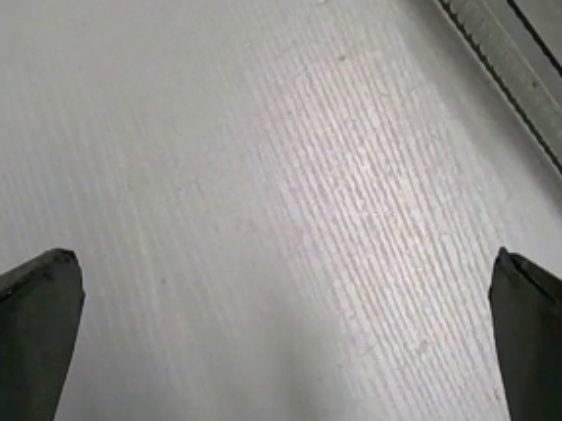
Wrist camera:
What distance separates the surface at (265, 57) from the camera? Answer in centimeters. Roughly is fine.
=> 30
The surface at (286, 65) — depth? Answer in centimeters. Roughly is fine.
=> 30
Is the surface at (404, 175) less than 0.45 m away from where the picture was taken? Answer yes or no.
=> Yes.
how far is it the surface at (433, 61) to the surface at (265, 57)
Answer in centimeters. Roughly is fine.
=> 7
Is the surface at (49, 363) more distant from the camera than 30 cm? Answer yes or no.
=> No.
